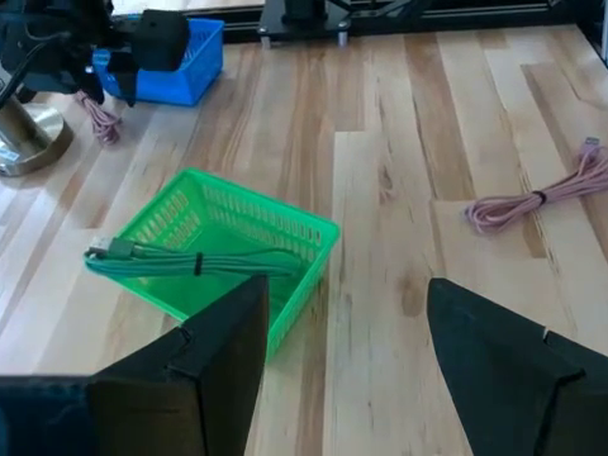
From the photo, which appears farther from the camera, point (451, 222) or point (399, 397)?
point (451, 222)

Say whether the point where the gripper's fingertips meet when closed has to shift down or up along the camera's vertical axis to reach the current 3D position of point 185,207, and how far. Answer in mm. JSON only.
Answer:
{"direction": "up", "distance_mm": 38}

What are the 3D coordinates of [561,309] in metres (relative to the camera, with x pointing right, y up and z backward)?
(0.192, -0.061, -0.299)

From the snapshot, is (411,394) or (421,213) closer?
(411,394)

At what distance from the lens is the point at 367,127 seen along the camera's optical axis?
45.2 centimetres

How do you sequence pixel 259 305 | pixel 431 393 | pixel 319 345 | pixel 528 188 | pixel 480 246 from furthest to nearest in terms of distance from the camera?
pixel 528 188 > pixel 480 246 > pixel 319 345 > pixel 431 393 > pixel 259 305

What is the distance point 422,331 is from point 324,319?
0.241 feet

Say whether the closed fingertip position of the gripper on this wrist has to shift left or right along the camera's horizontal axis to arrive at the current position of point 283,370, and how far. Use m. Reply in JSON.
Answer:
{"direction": "left", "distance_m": 0.027}

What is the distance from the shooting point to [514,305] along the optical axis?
1.001ft

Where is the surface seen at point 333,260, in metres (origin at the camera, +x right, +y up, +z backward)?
(0.026, -0.028, -0.349)

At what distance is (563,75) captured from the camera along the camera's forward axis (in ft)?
1.551

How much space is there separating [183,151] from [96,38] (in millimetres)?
139

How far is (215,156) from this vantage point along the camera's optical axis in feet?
1.474

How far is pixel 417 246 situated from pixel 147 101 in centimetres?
39.0

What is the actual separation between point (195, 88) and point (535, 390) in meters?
0.511

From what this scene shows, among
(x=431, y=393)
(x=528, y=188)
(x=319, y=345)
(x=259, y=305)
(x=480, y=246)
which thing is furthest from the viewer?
(x=528, y=188)

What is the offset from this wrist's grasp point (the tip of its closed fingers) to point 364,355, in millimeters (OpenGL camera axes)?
(31, -72, -187)

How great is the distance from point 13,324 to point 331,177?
0.308 m

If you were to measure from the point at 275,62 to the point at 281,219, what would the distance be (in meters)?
0.316

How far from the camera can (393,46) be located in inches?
21.61

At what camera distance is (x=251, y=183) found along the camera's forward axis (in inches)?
16.47

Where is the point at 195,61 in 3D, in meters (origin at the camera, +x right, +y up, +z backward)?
(-0.128, 0.197, -0.488)

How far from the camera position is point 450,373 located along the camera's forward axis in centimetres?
9.1

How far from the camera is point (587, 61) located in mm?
485

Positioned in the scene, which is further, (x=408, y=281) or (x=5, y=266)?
(x=5, y=266)

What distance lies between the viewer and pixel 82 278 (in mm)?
367

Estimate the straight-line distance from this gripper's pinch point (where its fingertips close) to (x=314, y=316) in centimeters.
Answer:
21.6
